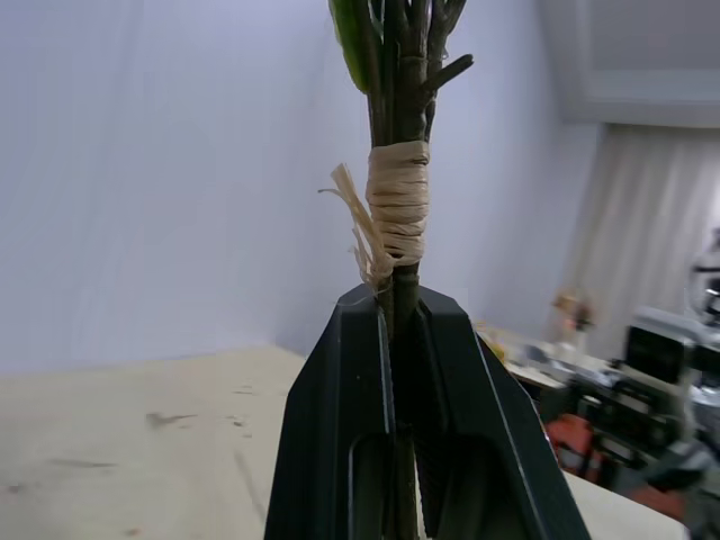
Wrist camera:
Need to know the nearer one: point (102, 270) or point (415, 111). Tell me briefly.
It's point (415, 111).
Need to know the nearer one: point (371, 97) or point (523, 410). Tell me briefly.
It's point (523, 410).
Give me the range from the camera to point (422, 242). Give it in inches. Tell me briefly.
Maybe 3.4 in.
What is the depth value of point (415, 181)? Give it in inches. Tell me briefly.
About 3.2 in from the camera.
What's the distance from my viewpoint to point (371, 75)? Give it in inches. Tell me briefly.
3.2 in or so.
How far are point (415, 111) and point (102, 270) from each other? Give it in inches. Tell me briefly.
Somewhere around 25.8 in.
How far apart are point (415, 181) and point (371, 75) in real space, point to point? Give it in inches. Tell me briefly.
The distance is about 0.8 in.
